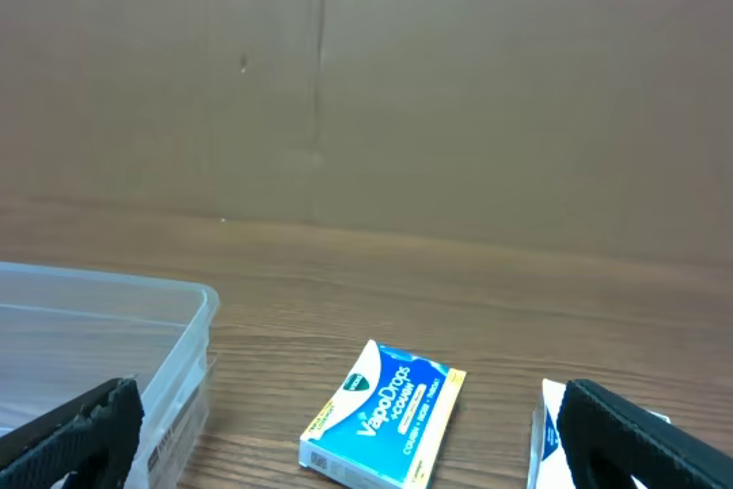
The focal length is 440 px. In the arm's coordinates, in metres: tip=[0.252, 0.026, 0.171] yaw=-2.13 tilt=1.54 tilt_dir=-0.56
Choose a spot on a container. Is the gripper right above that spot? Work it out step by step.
Container: pixel (29, 332)
Spot straight below the gripper: below the picture
Gap right in the picture: about -0.236 m
Gap up in the picture: about 0.199 m
Picture right, in the arm's axes = (cos(yaw), sin(yaw)) = (cos(-2.13), sin(-2.13)) = (-0.531, -0.848)
Picture up, in the arm's axes = (-sin(yaw), cos(yaw)) = (0.848, -0.531)
Move = gap right * picture right + gap up * picture up = -0.236 * (-0.531, -0.848) + 0.199 * (0.848, -0.531) = (0.294, 0.094) m
New position = tip + move = (0.252, 0.026) + (0.294, 0.094) = (0.546, 0.120) m
Distance to move = sqrt(0.294^2 + 0.094^2) = 0.309 m
Lined up (within 0.02 m)? 0.309 >= 0.02, so no
